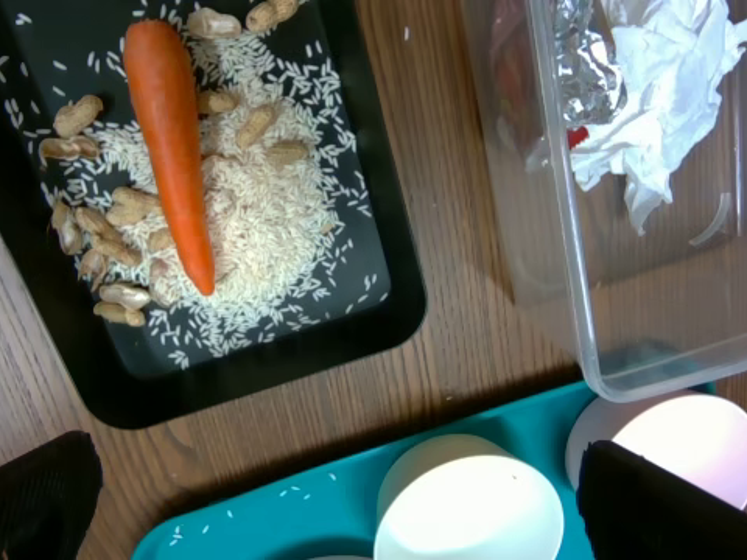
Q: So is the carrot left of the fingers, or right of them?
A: left
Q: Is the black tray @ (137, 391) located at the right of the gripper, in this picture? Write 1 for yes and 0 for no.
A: 0
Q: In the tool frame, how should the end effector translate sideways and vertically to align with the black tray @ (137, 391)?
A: left: 11.7 cm, down: 11.2 cm
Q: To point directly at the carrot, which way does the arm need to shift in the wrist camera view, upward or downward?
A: up
